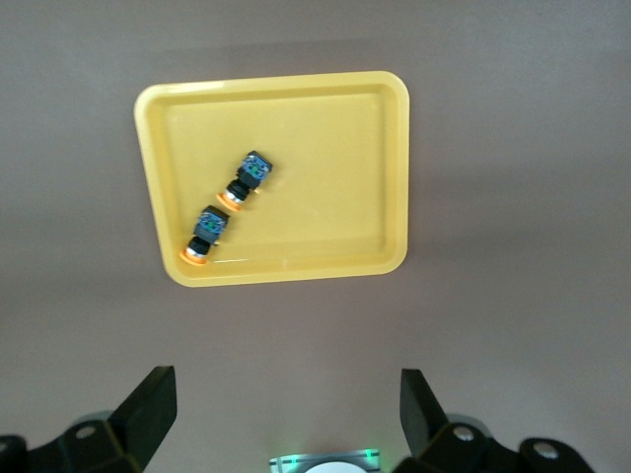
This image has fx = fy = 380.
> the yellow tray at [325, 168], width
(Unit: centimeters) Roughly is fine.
34 centimeters.
